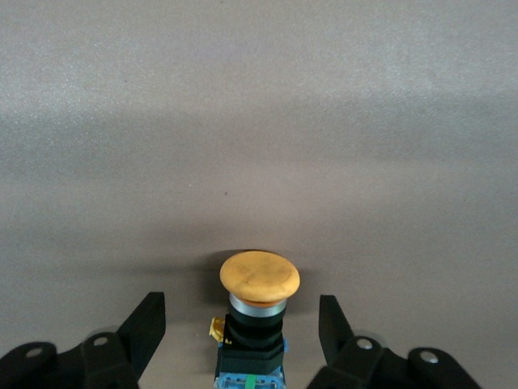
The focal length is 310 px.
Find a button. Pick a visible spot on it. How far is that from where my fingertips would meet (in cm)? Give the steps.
Where the fingertips would meet: at (241, 316), depth ≈ 16.4 cm
Button: at (260, 277), depth ≈ 14.7 cm
Forward = object depth - fingertip depth = 14.7 - 16.4 = -1.7 cm
Right of the fingertips ≈ 1.0 cm
Down from the fingertips ≈ -2.5 cm
Straight-line distance = √(forward² + right² + down²) = √((-1.7)² + 1.0² + (-2.5)²) = 3.2 cm
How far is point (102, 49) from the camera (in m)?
0.14
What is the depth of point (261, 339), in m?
0.15
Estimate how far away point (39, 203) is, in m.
0.16
